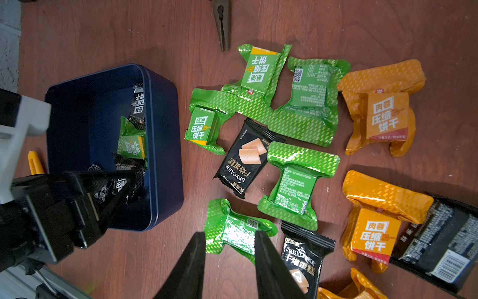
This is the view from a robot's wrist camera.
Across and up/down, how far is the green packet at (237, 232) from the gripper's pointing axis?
Right by 4 mm and down by 83 mm.
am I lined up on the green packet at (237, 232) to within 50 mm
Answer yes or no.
No.
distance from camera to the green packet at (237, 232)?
196 mm.
